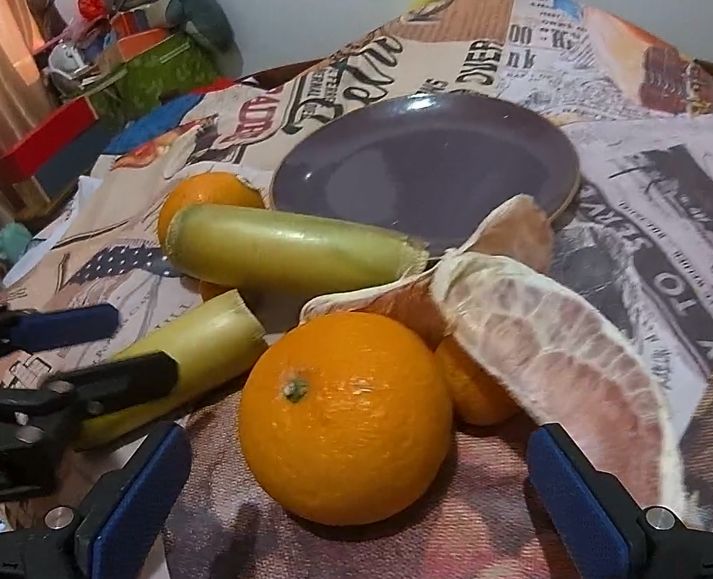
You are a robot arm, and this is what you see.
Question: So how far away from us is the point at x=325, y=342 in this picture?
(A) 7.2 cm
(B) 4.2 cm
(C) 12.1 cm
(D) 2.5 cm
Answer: C

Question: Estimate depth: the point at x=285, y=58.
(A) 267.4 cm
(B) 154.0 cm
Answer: B

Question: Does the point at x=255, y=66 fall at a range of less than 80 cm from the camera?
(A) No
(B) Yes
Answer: A

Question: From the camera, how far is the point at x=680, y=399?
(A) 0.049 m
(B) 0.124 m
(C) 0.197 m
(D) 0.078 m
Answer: B

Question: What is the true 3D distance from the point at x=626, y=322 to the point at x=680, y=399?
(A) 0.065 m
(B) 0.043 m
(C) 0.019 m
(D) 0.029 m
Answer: B

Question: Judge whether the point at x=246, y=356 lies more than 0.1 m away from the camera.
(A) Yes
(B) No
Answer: A

